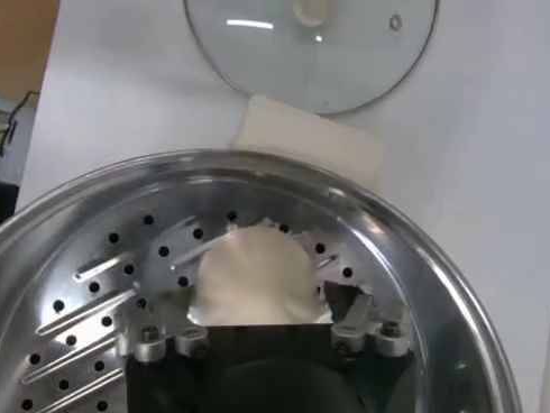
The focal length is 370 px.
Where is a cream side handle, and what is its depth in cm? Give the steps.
Position in the image: (305, 137)
Opposite edges: (244, 120), (381, 163)
Size in pixels = √((381 - 244)² + (163 - 120)²) = 144 px
Physical size ≈ 7.5 cm
Depth = focal length · physical size / size in pixels = 370 · 7.5 / 144 = 19.3 cm
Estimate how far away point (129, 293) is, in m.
0.24
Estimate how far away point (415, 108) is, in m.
0.41
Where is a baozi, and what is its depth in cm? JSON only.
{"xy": [256, 281], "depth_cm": 22.7}
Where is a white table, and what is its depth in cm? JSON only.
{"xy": [495, 191], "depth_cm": 41.7}
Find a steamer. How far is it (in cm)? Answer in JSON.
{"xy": [57, 237], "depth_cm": 21.9}
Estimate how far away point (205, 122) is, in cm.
39.7
